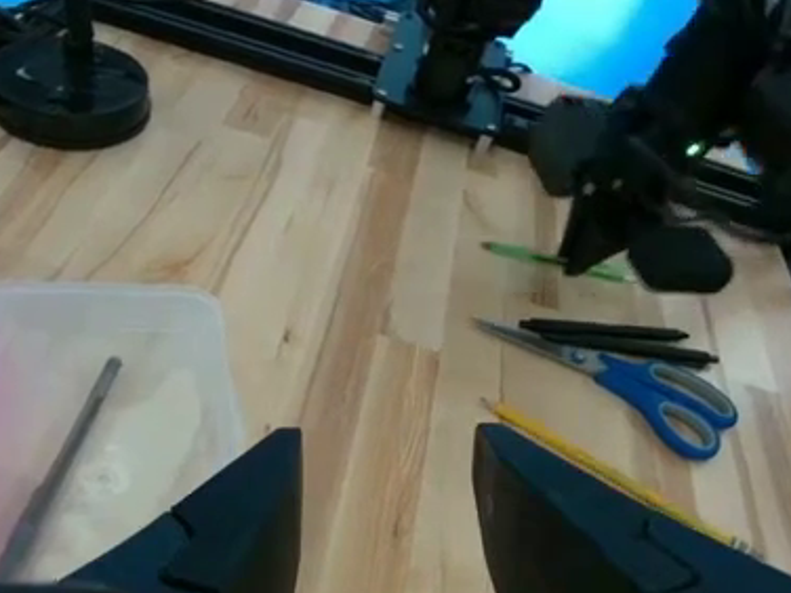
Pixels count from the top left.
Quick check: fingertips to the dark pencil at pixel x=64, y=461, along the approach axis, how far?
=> 21.2cm.
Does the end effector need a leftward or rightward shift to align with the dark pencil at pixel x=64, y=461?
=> Left.
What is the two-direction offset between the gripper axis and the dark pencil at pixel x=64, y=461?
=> 14.9cm left, 12.3cm down.
